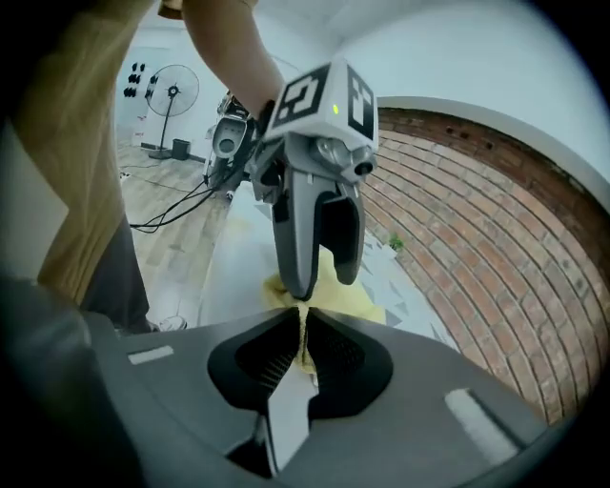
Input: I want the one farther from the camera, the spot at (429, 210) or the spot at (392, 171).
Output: The spot at (392, 171) is farther.
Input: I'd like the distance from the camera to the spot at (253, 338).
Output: Roughly 2.2 inches from the viewpoint.
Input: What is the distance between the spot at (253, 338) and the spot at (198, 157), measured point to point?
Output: Roughly 122.1 inches.
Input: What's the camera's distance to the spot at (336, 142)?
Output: Its depth is about 4.0 inches.
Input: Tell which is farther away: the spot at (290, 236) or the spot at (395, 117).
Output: The more distant is the spot at (395, 117).
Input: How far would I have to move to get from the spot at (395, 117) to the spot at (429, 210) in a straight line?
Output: approx 24.9 inches
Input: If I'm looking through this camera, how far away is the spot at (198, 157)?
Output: Its depth is about 78.3 inches.
